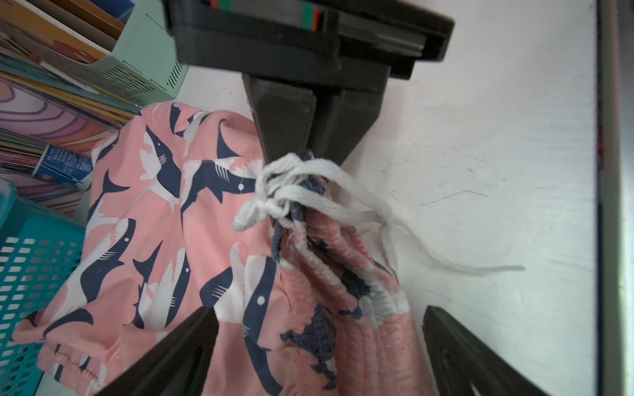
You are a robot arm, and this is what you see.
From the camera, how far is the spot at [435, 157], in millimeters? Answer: 151 millimeters
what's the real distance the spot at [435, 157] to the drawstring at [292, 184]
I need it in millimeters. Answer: 112 millimeters
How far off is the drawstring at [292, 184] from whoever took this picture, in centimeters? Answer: 8.8 centimeters
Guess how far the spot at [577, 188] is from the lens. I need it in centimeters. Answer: 11.4 centimeters
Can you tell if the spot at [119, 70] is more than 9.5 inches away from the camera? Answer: yes
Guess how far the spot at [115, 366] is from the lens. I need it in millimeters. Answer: 228 millimeters
